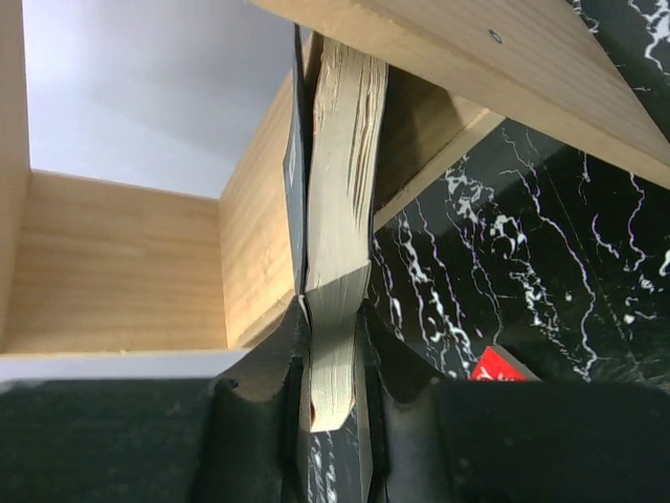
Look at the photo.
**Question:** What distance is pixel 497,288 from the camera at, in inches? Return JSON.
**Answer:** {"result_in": 16.5}

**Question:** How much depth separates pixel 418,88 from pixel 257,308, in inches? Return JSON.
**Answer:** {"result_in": 6.6}

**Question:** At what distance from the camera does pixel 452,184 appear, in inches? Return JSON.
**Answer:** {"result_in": 19.0}

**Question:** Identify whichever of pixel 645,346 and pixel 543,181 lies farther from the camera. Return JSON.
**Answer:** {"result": "pixel 543,181"}

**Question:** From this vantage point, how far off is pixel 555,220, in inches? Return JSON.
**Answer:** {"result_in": 14.7}

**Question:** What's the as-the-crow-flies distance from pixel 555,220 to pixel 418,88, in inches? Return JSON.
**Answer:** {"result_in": 8.9}

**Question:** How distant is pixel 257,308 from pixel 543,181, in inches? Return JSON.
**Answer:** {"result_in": 11.7}

